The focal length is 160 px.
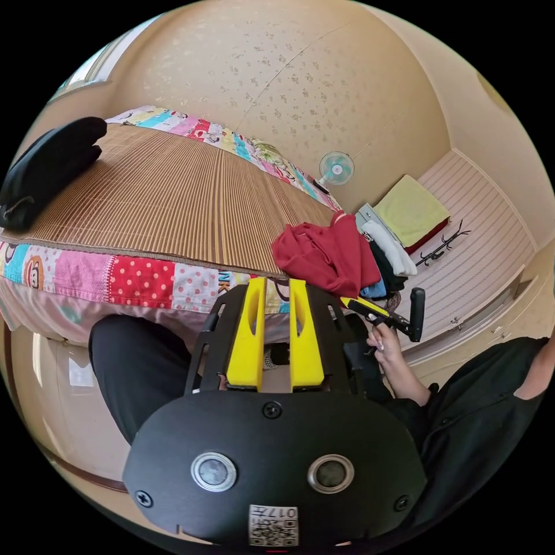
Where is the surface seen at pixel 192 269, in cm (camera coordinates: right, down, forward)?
(-18.1, -2.6, 30.5)

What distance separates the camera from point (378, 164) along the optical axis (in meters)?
1.86

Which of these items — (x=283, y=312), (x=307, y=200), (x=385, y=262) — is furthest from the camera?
(x=307, y=200)

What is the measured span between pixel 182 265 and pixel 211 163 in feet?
2.10

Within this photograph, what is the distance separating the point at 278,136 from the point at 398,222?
2.23 metres

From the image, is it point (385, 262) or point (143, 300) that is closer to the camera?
point (143, 300)

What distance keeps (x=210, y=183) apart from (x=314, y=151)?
5.986 feet

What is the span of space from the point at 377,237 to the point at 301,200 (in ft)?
1.86

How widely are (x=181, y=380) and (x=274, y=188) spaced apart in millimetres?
983

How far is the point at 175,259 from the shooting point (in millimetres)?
289

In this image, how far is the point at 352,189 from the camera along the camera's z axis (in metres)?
2.24

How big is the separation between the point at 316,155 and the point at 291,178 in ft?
2.88

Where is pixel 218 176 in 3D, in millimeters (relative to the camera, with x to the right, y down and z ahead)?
(-267, -455, 588)

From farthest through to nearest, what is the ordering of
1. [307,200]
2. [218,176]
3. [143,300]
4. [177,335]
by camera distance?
[307,200] → [218,176] → [177,335] → [143,300]

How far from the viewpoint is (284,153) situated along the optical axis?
160.9cm

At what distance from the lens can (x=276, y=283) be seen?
1.413 feet

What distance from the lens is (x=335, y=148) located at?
1626 millimetres

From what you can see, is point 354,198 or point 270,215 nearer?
point 270,215

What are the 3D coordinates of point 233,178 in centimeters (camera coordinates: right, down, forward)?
(-21.9, -48.3, 65.2)

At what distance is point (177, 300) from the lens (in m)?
0.28

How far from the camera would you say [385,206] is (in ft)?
7.72

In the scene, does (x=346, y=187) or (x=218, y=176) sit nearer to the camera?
(x=218, y=176)

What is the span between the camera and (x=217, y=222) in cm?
43.0
